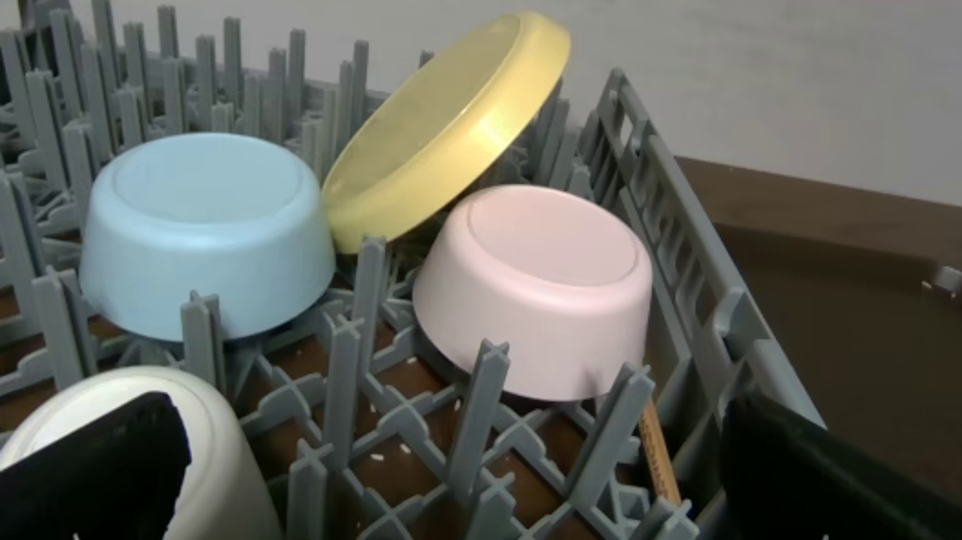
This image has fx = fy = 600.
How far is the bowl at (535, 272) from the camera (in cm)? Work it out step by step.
Real size: about 10.1 cm
Edge pixels: (436, 242), (643, 341)
Size in pixels = sqrt((643 - 436)^2 + (341 - 242)^2) = 229 px
Distance = focal length * real size / size in pixels = 600 * 10.1 / 229 = 26.5 cm
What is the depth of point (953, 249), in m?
0.55
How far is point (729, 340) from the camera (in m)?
0.26
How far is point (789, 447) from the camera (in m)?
0.08
